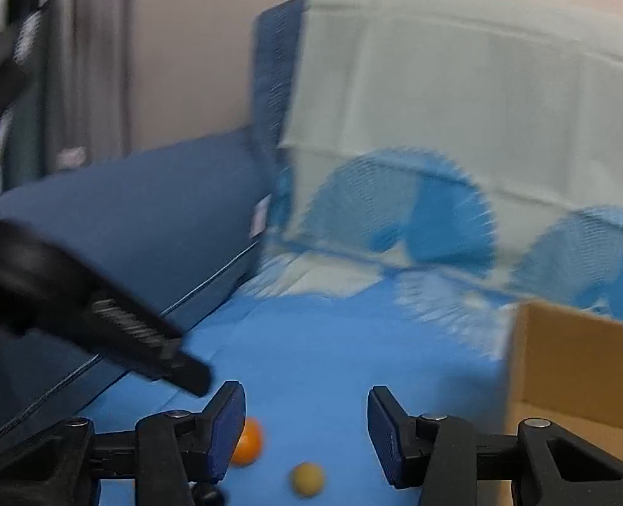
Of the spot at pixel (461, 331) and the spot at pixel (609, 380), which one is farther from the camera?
the spot at pixel (461, 331)

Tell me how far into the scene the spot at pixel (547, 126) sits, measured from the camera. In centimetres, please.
53.9 cm

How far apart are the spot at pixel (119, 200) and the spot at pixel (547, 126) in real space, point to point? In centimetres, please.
52.4 cm

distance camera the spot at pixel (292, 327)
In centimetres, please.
52.6 cm

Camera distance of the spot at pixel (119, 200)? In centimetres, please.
45.3 cm

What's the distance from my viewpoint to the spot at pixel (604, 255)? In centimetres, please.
53.1 cm

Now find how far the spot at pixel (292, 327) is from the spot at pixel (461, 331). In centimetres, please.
20.0 cm

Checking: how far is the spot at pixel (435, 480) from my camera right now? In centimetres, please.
6.9 cm

